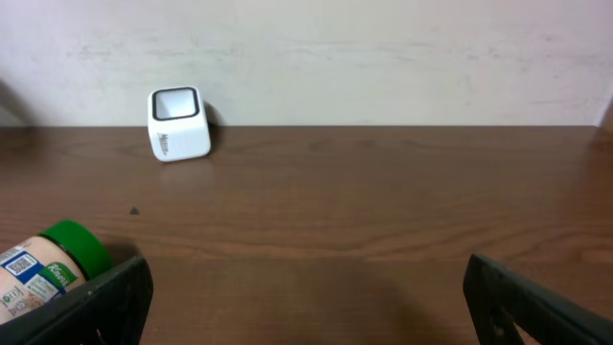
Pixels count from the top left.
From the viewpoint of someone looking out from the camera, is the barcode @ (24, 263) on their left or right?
left
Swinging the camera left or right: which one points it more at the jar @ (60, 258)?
left
